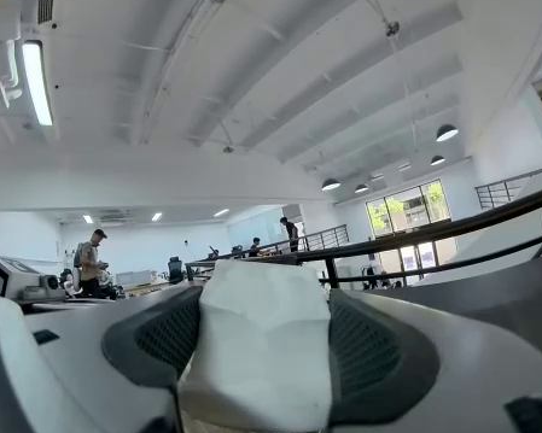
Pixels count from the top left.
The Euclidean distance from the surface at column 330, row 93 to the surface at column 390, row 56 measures 4.5ft.
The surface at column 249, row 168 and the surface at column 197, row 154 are 5.0ft apart.
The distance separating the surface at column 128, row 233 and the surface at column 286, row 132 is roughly 22.5ft.
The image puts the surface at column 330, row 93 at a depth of 10.3ft.
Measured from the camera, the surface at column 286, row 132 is 15.1ft away.
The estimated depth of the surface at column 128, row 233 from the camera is 20.0ft.
